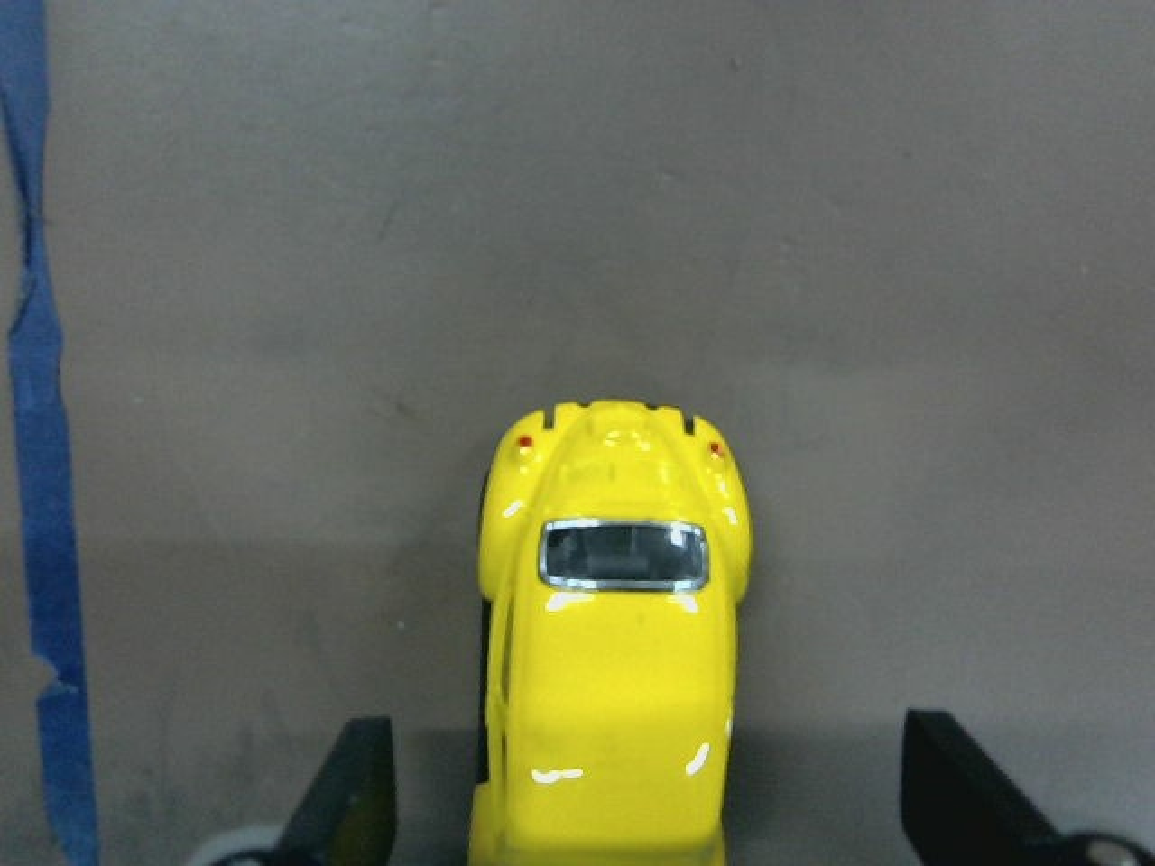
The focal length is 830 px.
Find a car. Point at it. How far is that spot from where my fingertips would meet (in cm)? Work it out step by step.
Where the fingertips would meet: at (645, 740), depth ≈ 16.0 cm
Car: at (616, 513), depth ≈ 13.2 cm
Forward = object depth - fingertip depth = 13.2 - 16.0 = -2.8 cm
Right of the fingertips ≈ -0.6 cm
Down from the fingertips ≈ -4.6 cm
Total distance = sqrt(forward^2 + right^2 + down^2) = sqrt((-2.8)^2 + (-0.6)^2 + (-4.6)^2) = 5.4 cm
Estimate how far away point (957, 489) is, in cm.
16.2
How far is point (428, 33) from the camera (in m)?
0.146
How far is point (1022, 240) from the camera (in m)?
0.155
